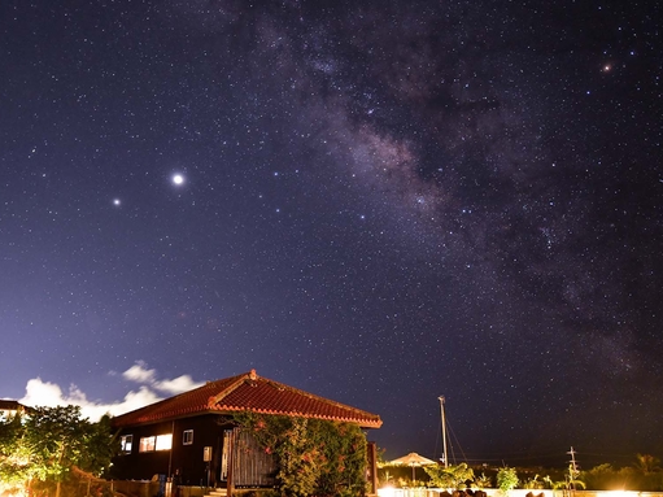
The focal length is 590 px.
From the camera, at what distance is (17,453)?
16294 millimetres

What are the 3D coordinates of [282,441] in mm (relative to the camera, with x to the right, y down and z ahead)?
(-1604, 6251, 19059)

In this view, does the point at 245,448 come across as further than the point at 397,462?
No

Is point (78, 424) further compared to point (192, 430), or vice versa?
point (192, 430)

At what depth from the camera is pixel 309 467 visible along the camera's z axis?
62.3ft

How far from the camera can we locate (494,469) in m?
42.1

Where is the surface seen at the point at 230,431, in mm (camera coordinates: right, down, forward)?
(-3241, 5858, 18784)

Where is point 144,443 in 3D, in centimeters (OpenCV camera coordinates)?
(-786, 820, 2454)

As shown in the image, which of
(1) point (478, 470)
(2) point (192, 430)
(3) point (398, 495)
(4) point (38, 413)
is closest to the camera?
(4) point (38, 413)

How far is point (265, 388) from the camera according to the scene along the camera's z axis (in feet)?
72.5

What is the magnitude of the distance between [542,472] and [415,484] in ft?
29.3

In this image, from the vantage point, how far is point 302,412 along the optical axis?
1992 centimetres

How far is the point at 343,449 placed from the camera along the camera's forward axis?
2012 centimetres

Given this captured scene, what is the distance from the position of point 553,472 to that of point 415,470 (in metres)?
10.3

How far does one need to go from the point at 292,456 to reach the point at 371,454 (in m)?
4.24

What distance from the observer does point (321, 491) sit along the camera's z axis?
18983mm

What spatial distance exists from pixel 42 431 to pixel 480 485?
21.2 metres

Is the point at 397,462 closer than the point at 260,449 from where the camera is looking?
No

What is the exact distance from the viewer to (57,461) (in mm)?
17025

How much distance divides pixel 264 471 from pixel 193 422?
3.58 m

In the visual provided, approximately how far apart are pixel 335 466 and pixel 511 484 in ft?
36.8

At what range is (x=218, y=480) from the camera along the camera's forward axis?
726 inches

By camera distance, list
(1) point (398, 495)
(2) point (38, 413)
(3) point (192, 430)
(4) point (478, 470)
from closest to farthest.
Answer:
1. (2) point (38, 413)
2. (3) point (192, 430)
3. (1) point (398, 495)
4. (4) point (478, 470)
